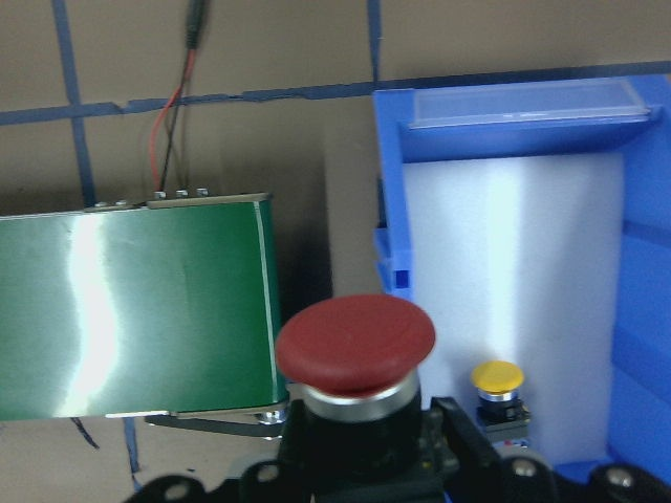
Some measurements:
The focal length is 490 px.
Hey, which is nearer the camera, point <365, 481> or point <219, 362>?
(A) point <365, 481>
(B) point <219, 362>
(A) point <365, 481>
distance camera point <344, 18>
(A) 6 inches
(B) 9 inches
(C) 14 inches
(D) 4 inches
(C) 14 inches
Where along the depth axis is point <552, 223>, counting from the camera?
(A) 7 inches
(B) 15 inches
(B) 15 inches
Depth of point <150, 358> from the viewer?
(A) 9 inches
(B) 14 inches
(B) 14 inches
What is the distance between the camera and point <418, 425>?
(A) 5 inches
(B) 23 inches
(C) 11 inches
(A) 5 inches
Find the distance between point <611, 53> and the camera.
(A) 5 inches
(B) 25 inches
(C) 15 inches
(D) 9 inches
(C) 15 inches
